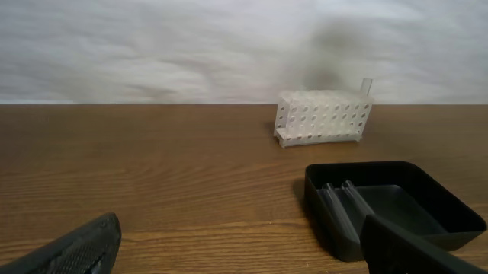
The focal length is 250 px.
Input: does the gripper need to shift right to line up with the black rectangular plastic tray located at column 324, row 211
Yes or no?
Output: Yes
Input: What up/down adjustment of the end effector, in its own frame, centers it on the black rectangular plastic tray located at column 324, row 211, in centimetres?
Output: Down by 13.8 centimetres
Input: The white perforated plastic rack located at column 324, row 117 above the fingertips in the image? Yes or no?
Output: Yes
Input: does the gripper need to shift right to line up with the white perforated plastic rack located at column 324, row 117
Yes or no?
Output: Yes
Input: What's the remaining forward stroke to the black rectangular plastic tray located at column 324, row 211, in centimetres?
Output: 15.9 centimetres
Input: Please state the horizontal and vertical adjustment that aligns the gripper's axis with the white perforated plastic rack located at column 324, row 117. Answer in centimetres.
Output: Right by 15.2 centimetres, down by 10.0 centimetres
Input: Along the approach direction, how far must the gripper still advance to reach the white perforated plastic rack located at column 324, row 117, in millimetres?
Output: 373 millimetres
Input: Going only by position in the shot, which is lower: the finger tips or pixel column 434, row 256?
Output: Pixel column 434, row 256
